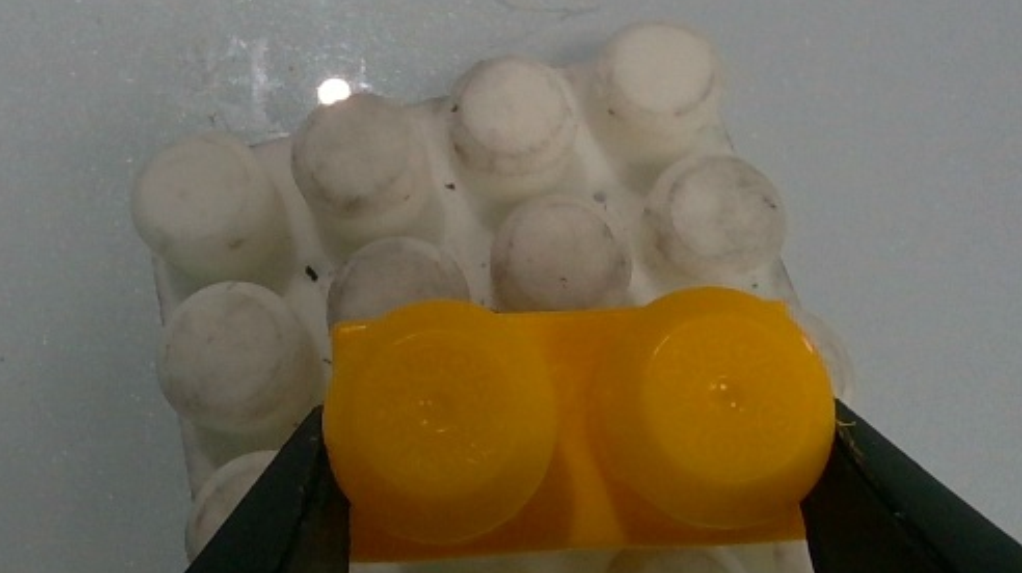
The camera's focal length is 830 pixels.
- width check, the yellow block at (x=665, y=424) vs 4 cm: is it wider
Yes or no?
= No.
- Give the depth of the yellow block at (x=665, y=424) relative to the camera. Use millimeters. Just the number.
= 84
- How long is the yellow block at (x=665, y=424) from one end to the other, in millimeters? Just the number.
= 52
